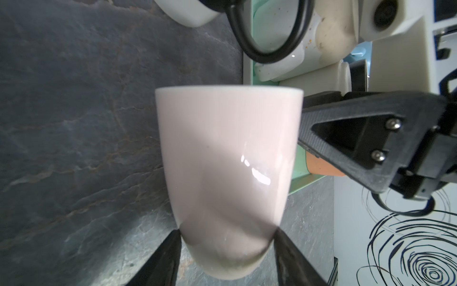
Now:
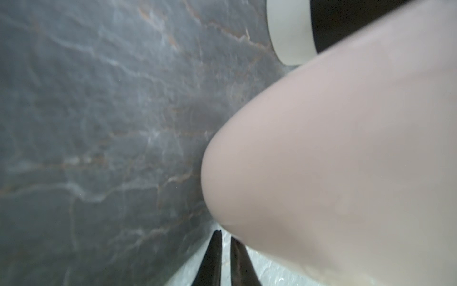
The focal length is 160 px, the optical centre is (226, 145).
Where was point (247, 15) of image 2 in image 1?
out of view
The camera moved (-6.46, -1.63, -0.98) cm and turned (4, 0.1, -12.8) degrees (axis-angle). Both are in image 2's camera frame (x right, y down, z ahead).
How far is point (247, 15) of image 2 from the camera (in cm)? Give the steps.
In image 1: out of view, so can't triangulate
Depth: about 10.5 cm
